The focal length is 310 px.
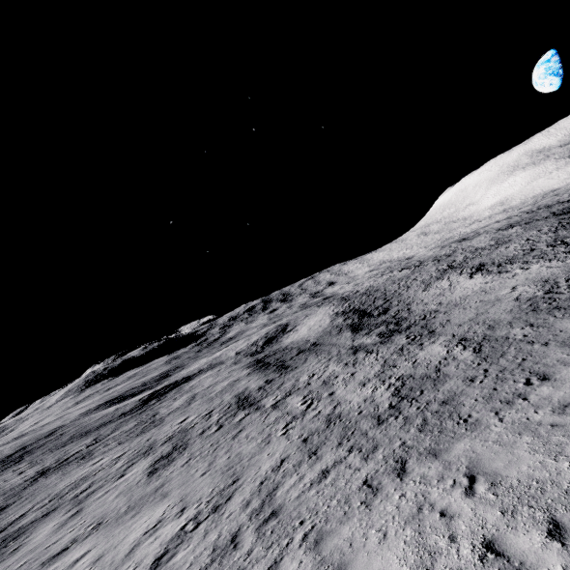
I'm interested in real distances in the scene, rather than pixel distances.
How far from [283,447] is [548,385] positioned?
428 inches

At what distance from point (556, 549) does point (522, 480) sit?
1.97m

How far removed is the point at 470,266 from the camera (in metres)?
49.8

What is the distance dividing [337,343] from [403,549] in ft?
103

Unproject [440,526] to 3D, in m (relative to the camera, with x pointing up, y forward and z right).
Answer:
(-4.87, 6.38, 3.12)

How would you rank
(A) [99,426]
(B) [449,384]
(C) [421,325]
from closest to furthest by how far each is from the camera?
(B) [449,384] < (C) [421,325] < (A) [99,426]

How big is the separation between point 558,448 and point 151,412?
42.1m

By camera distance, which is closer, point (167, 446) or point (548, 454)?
point (548, 454)

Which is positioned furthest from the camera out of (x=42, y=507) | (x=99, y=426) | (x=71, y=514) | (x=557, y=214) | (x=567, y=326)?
(x=557, y=214)

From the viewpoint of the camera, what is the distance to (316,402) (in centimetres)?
1989

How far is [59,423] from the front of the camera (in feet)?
224

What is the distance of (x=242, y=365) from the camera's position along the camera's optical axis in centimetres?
4645

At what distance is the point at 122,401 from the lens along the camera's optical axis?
70.4 metres

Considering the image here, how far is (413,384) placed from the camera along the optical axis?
52.9 ft

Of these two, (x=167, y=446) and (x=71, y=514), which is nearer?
(x=71, y=514)

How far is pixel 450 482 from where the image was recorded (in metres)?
7.63

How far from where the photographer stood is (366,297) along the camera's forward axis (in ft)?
198

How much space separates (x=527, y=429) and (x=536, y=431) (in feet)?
0.91

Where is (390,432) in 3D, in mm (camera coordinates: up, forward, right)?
(-5620, 11923, 4013)

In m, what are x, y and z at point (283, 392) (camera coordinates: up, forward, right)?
(-8.78, 25.29, -0.13)

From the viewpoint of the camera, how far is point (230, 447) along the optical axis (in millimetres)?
18194

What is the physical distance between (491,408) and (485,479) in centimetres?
428

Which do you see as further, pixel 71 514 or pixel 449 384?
pixel 71 514
